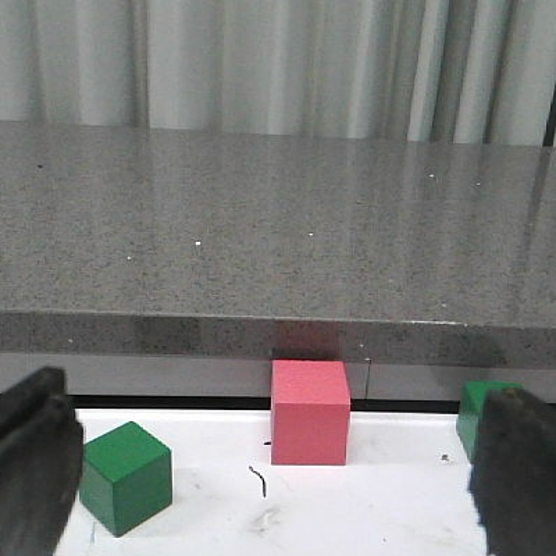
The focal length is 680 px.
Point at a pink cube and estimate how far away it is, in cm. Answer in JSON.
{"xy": [310, 389], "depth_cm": 53.4}
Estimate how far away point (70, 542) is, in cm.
46.3
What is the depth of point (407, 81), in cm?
114.6
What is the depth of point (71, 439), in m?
0.10
